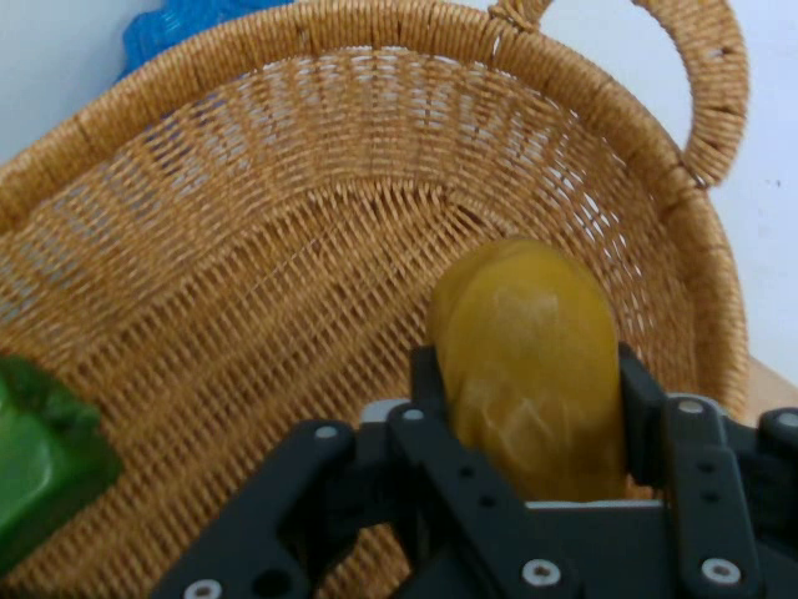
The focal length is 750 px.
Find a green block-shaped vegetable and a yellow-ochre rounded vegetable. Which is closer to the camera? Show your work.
Green block-shaped vegetable: pixel (38, 456), depth ≈ 24.7 cm
Yellow-ochre rounded vegetable: pixel (535, 367), depth ≈ 16.2 cm
Compare the depths: 16.2 < 24.7
Closer: yellow-ochre rounded vegetable
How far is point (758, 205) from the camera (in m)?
0.35
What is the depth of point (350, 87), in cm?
33.2
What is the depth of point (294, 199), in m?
0.35
